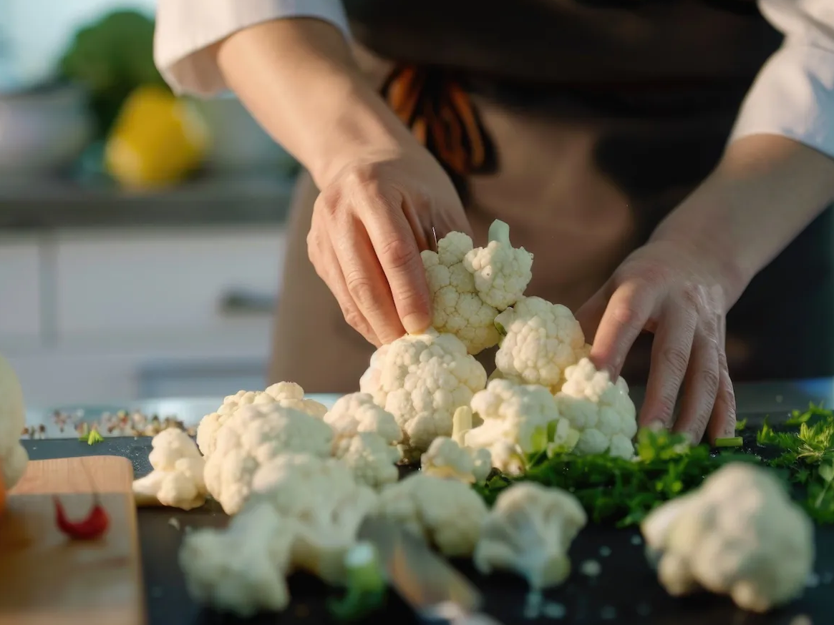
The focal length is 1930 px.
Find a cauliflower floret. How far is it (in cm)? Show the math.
Position in the image: (734, 539)
Opposite edges: (641, 530), (814, 546)
Span in the image = √((814 − 641)² + (546 − 530)²) = 174 px
Actual span ≈ 7.7 cm
Depth = focal length × actual span ÷ span in the image = 1930 × 7.7 ÷ 174 = 85.4 cm
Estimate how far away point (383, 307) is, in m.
1.101
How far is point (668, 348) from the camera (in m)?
1.092
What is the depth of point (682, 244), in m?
1.173
